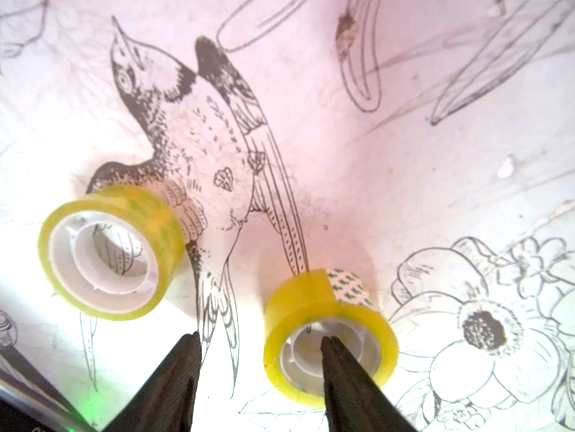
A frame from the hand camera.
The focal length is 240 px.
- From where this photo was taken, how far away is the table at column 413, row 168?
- 3.5 inches.
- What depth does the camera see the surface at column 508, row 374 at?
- 4.9 inches.
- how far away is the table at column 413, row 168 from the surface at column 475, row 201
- 1.0 inches.
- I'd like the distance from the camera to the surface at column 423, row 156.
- 3.4 inches.
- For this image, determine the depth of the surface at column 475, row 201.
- 3.7 inches.
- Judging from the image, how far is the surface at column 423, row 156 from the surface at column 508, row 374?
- 4.3 inches.
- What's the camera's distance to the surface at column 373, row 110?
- 3.2 inches.
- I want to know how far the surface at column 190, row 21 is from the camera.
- 2.7 inches.
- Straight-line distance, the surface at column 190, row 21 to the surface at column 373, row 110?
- 2.4 inches.
